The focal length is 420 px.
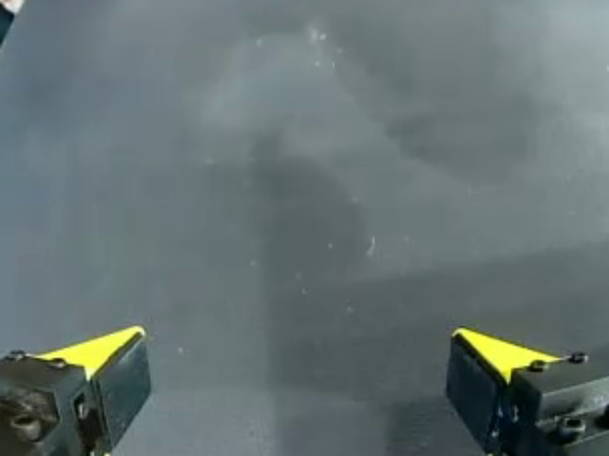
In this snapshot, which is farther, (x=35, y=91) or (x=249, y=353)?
(x=35, y=91)

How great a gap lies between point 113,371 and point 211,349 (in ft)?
0.494

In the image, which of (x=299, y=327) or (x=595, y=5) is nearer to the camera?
(x=299, y=327)

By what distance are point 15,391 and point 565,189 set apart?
0.304m

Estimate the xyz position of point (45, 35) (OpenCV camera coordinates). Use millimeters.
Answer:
(-272, -194, 344)

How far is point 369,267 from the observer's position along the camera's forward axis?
0.793 feet

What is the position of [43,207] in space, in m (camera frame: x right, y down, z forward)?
(-0.195, -0.011, 0.271)

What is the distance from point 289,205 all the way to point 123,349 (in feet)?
0.577

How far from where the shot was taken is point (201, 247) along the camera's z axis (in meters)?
0.253

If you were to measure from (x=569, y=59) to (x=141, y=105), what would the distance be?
359mm

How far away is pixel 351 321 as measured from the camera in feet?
0.761

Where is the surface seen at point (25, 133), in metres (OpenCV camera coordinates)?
(-0.240, -0.076, 0.298)

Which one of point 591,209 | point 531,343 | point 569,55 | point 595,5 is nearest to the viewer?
point 531,343

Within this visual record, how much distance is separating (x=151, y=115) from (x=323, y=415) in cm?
23.7

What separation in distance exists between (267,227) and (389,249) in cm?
7.4

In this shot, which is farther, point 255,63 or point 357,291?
point 255,63

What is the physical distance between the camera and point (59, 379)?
67 mm

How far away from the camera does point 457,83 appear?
0.284 meters

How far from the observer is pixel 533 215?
0.245 metres

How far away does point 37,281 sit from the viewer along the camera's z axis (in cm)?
25.1

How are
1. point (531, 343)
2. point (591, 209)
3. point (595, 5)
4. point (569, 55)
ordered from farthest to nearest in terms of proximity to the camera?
point (595, 5) > point (569, 55) > point (591, 209) > point (531, 343)

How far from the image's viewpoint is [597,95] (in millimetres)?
274

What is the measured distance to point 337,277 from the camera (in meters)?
0.241
